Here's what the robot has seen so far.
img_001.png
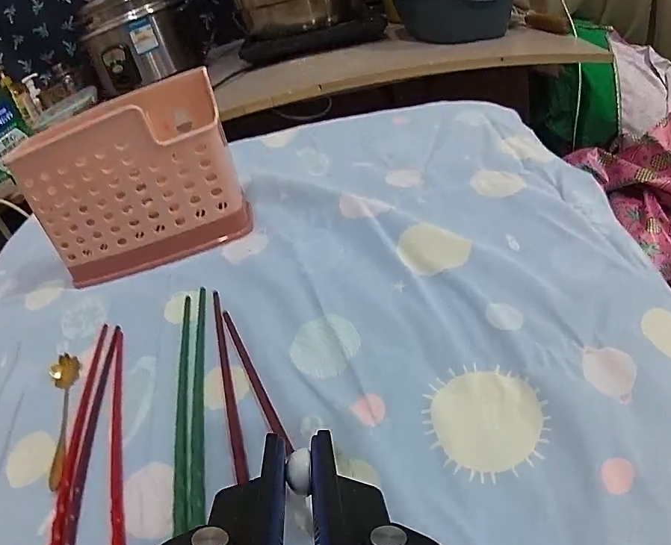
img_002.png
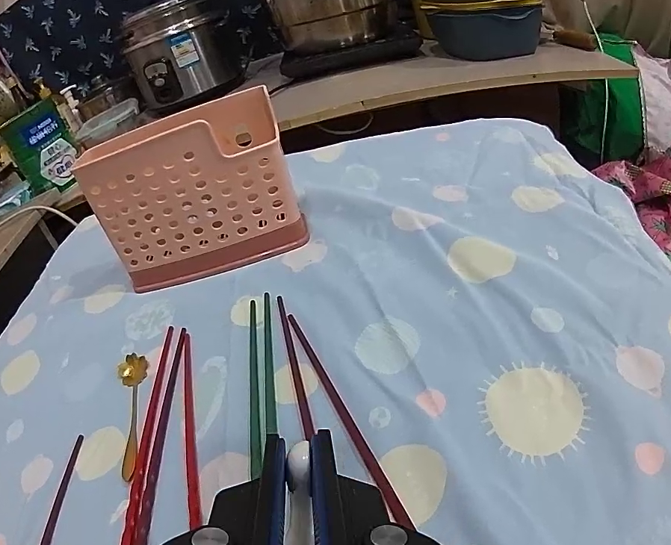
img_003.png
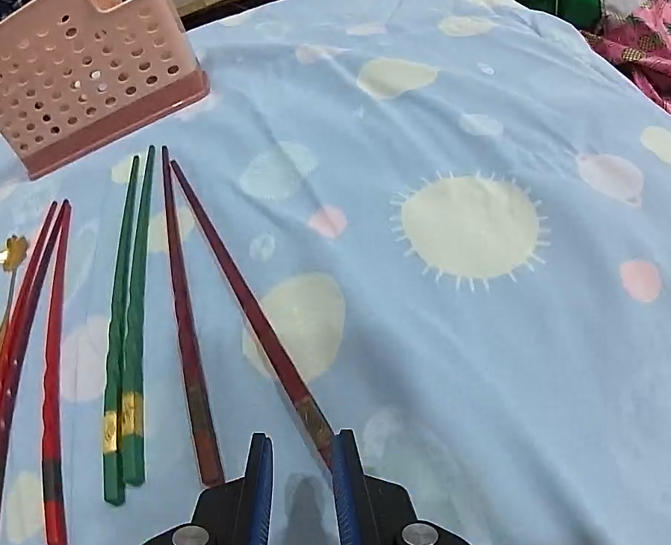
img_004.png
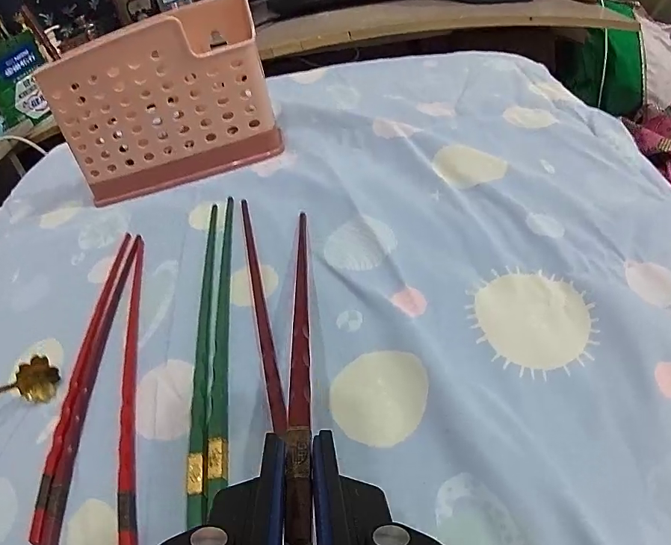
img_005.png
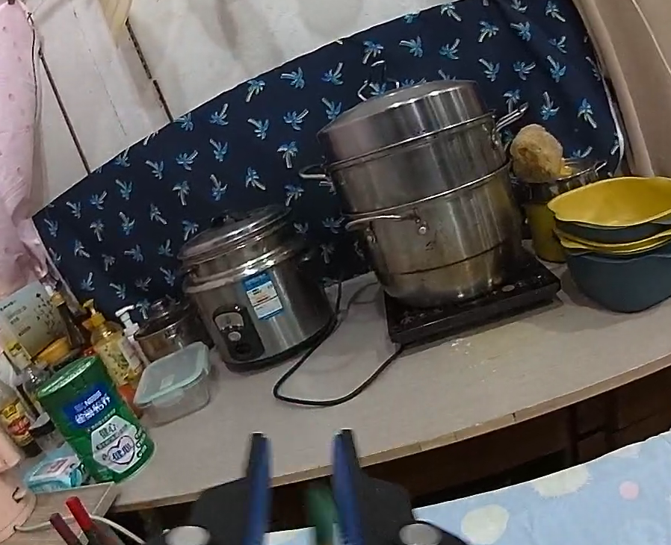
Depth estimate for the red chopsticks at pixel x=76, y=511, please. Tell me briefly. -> Close to 0.207 m.
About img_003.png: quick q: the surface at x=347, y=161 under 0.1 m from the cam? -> No
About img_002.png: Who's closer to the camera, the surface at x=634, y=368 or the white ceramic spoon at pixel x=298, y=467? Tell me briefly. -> Going with the white ceramic spoon at pixel x=298, y=467.
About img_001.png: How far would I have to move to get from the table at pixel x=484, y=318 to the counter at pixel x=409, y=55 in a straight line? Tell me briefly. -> Estimated: 0.563 m.
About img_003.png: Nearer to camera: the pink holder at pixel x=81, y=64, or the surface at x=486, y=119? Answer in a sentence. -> The nearer one is the surface at x=486, y=119.
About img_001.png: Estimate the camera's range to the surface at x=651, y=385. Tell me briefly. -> Estimated at 0.212 m.
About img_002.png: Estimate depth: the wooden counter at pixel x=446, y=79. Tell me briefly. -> Estimated at 0.684 m.
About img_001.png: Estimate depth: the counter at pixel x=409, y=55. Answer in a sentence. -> That's 0.686 m.
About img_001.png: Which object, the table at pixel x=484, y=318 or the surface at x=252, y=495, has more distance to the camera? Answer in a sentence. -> That's the table at pixel x=484, y=318.
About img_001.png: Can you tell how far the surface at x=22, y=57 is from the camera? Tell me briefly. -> 1.022 m.
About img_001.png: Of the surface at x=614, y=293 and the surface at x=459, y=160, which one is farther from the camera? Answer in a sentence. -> That would be the surface at x=459, y=160.
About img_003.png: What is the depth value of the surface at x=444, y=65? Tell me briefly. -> Around 0.286 m.
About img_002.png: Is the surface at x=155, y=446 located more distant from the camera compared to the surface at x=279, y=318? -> No
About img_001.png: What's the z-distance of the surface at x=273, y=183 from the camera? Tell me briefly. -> Looks like 0.447 m.
